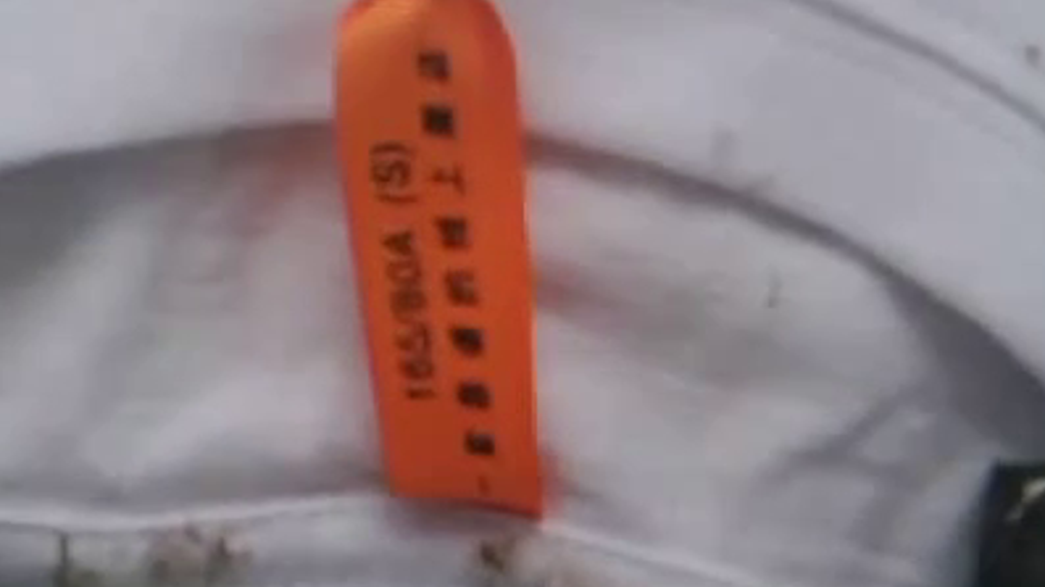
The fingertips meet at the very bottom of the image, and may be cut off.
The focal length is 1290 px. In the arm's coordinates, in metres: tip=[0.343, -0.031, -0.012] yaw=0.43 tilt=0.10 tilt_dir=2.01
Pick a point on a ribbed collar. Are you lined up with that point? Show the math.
Ribbed collar: at (480, 577)
Where the gripper would land: (464, 559)
Gap right in the image ≈ 0.001 m
Gap up in the image ≈ -0.002 m
Image right, in the arm's axes = (cos(yaw), sin(yaw)) = (cos(0.43), sin(0.43)) = (0.909, 0.417)
Image up, in the arm's axes = (-sin(yaw), cos(yaw)) = (-0.417, 0.909)
Move = gap right × image right + gap up × image up = 0.001 × (0.909, 0.417) + (-0.002) × (-0.417, 0.909) = (0.002, -0.001) m
New position = tip + move = (0.343, -0.031) + (0.002, -0.001) = (0.345, -0.032) m
Distance to move = √(0.002² + (-0.001)²) = 0.002 m
Lined up (within 0.02 m)? 0.002 < 0.02, so yes
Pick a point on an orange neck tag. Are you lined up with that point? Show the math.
Orange neck tag: at (446, 243)
Where the gripper would land: (464, 559)
Gap right in the image ≈ -0.002 m
Gap up in the image ≈ 0.033 m
Image right, in the arm's axes = (cos(yaw), sin(yaw)) = (cos(0.43), sin(0.43)) = (0.909, 0.417)
Image up, in the arm's axes = (-sin(yaw), cos(yaw)) = (-0.417, 0.909)
Move = gap right × image right + gap up × image up = -0.002 × (0.909, 0.417) + 0.033 × (-0.417, 0.909) = (-0.016, 0.029) m
New position = tip + move = (0.343, -0.031) + (-0.016, 0.029) = (0.327, -0.002) m
Distance to move = √((-0.016)² + 0.029²) = 0.033 m
Lined up (within 0.02 m)? 0.033 ≥ 0.02, so no
